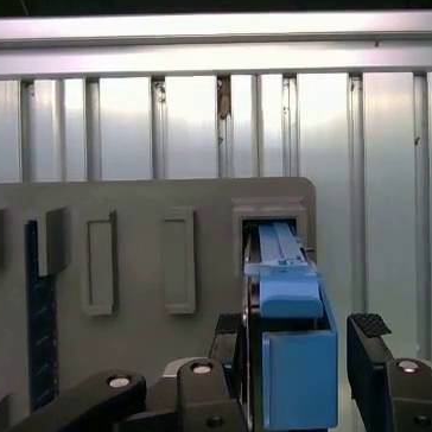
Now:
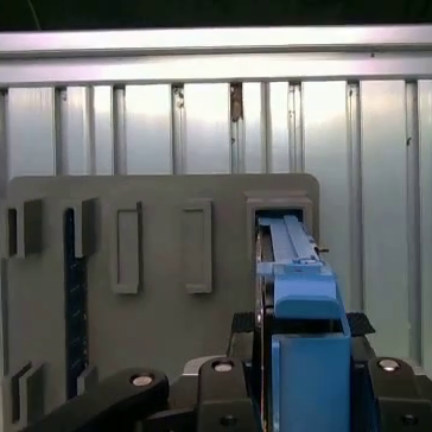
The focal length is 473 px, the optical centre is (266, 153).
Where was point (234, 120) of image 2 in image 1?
[222, 117]
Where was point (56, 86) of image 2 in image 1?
[22, 79]
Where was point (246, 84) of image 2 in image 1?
[235, 77]
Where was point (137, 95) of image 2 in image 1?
[112, 90]
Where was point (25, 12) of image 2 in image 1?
[13, 7]
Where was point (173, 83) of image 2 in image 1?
[154, 76]
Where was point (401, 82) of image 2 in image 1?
[409, 75]
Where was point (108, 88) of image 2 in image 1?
[81, 81]
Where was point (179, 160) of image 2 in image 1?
[161, 164]
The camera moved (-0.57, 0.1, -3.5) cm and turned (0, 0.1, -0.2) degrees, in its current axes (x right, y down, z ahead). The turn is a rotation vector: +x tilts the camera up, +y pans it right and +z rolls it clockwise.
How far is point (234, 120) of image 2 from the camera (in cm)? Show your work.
Match in image 1: (222, 117)
Lens distortion: small
With the camera's turn undone = (222, 117) rotated by (0, -0.1, 0.2) degrees = (221, 117)
Parallax in x = 221 − 234 = -13 px
Pixels from centre = 221 − 266 = -45 px
Depth = (focal length × move right − pixels from centre × move ahead) ÷ parallax = (473 × (-0.57) − (-45) × (-3.5)) ÷ (-13) = (-269.61 − 157.5) ÷ (-13) = -427.11 ÷ (-13) = 32.9 cm
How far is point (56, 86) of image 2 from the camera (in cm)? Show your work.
Match in image 1: (22, 79)
Lens distortion: small
With the camera's turn undone = (22, 79) rotated by (0, -0.1, 0.2) degrees = (21, 78)
Parallax in x = 21 − 56 = -35 px
Pixels from centre = 21 − 266 = -245 px
Depth = (focal length × move right − pixels from centre × move ahead) ÷ parallax = (473 × (-0.57) − (-245) × (-3.5)) ÷ (-35) = (-269.61 − 857.5) ÷ (-35) = -1127.11 ÷ (-35) = 32.2 cm
